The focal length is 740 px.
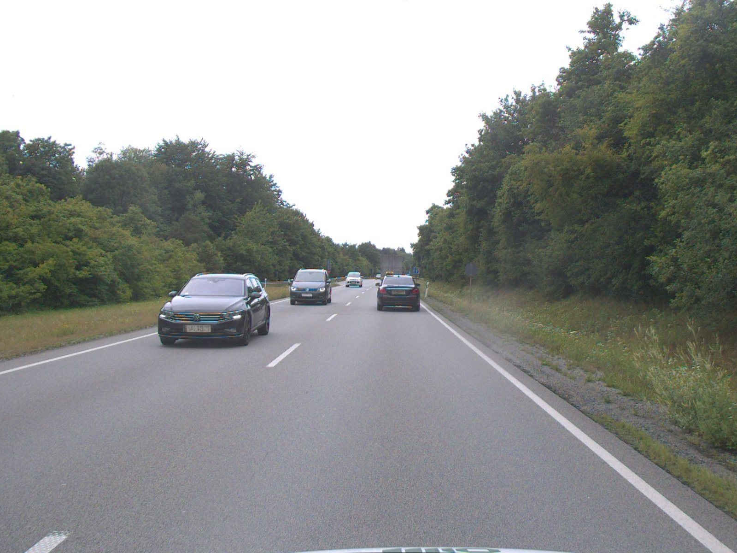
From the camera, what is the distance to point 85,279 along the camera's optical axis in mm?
41931

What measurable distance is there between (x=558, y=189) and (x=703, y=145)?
4.23 m

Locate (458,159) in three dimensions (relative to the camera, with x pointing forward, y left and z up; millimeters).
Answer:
(46804, -5712, 7060)

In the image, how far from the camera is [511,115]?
46540 millimetres

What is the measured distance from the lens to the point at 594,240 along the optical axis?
2160 centimetres

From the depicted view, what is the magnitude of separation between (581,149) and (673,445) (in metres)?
14.9

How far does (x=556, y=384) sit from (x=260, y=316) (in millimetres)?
8609

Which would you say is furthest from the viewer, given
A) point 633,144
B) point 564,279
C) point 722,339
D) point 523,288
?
point 523,288

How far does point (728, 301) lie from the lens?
13714 millimetres

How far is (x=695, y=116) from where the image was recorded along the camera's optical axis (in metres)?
17.3

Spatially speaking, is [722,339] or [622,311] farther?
[622,311]

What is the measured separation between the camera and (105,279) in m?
41.6

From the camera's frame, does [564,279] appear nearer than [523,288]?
Yes

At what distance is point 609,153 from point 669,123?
1759 millimetres

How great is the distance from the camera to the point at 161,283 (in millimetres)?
51736

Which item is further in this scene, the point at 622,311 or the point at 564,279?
the point at 564,279

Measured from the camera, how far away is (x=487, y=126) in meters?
48.4

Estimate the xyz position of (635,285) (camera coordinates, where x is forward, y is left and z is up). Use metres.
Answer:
(19.85, -7.24, -0.25)

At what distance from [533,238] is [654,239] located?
38.6 ft

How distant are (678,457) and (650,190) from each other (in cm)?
1524

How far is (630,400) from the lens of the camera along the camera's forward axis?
378 inches

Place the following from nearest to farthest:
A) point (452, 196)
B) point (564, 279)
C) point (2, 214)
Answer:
point (564, 279) < point (2, 214) < point (452, 196)

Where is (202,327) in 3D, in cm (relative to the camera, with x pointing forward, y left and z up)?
(1653, 364, -107)
